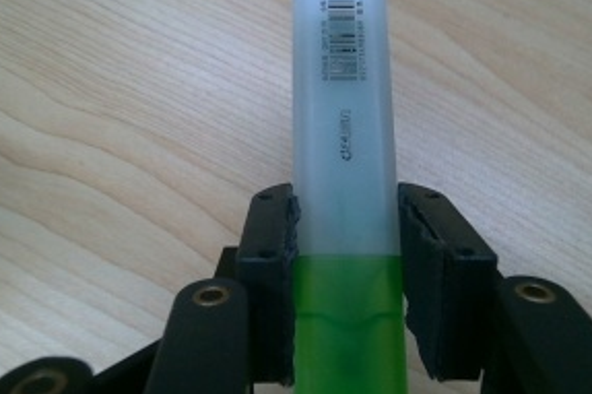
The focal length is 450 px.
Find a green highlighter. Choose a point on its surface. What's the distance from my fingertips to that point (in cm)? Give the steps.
Where the fingertips would meet: pixel (342, 213), depth ≈ 11.2 cm
Green highlighter: pixel (351, 372), depth ≈ 7.4 cm
Ahead = object depth − fingertip depth = 7.4 − 11.2 = -3.8 cm
Right of the fingertips ≈ -0.1 cm
Down from the fingertips ≈ 2.4 cm
Distance = √(ahead² + right² + down²) = √((-3.8)² + (-0.1)² + 2.4²) = 4.5 cm
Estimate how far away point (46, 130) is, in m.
0.164
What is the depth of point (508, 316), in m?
0.063
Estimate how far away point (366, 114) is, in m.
0.085
